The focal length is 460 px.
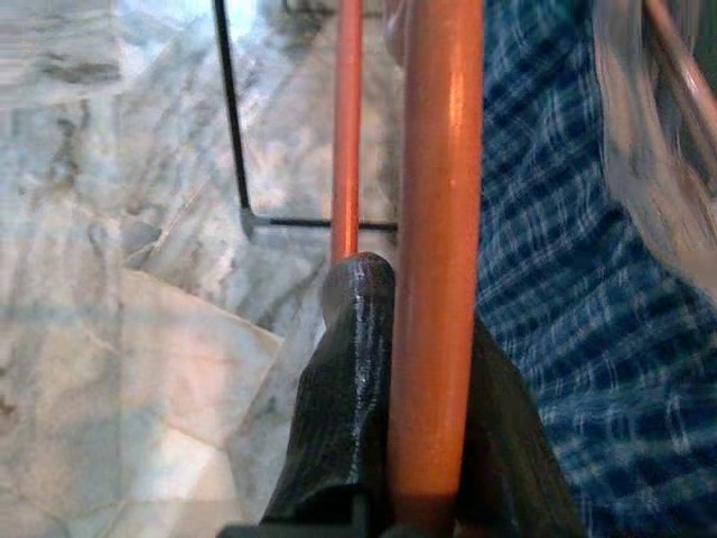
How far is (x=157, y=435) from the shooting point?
2.336 ft

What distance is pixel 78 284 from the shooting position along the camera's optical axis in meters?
0.81

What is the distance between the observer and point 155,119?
0.97 meters

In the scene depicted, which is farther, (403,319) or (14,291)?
(14,291)

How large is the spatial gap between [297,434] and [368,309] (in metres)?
0.02

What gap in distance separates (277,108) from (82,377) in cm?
65.2

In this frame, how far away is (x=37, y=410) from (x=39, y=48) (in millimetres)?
826

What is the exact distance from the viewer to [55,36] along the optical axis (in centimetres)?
105.7

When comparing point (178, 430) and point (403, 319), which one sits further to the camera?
point (178, 430)

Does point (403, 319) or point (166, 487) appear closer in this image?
point (403, 319)

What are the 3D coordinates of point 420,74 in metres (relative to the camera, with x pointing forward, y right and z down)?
(0.059, 0.008, -0.025)

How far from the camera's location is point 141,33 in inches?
42.47

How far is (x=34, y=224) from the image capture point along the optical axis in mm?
851

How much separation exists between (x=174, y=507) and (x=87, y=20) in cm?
110.1

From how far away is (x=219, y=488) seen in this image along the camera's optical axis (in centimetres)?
68.7

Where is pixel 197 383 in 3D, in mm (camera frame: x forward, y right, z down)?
(749, -267, 196)

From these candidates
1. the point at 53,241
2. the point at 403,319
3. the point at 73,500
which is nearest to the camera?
the point at 403,319

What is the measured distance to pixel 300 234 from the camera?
0.87 meters

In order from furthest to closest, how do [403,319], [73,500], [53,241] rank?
[53,241], [73,500], [403,319]

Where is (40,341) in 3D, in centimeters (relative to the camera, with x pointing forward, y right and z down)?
(76.1, -53.8, 12.8)

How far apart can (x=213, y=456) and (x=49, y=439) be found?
25.4 cm

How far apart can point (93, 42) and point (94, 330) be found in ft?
2.35

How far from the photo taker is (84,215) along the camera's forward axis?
0.86 meters
